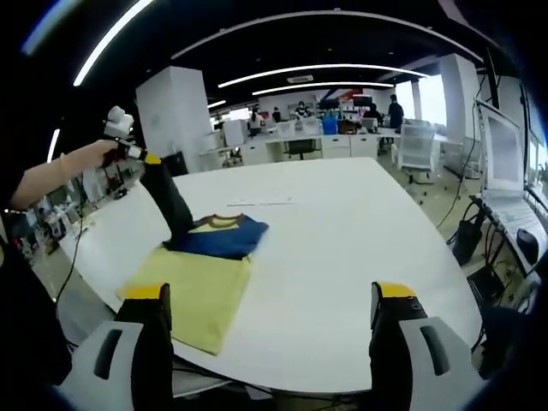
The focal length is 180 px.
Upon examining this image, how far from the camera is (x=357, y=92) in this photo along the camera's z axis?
539.5cm

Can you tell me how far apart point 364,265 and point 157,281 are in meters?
0.51

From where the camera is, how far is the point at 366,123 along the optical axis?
7.494 feet

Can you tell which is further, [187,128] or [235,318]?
[187,128]

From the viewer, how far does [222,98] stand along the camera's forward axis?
19.008 ft

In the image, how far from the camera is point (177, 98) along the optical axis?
8.012 feet

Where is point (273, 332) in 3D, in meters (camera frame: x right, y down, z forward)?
(0.005, 0.212, 0.250)

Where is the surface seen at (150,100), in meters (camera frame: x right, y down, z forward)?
(-2.268, -1.987, 2.428)

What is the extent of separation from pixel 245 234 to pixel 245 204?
0.745ft

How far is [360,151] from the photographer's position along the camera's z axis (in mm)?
2192

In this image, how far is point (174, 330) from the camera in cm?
25.7

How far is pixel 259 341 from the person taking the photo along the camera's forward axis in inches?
9.35

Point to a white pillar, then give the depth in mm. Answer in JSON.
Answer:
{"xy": [176, 115], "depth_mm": 2526}

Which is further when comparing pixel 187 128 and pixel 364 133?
pixel 187 128

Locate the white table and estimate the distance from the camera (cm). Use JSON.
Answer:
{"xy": [342, 258], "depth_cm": 37.6}

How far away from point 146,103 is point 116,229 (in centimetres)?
311.7

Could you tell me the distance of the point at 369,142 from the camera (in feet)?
6.90

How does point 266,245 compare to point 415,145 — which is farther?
point 415,145

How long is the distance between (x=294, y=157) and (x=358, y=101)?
282.2cm
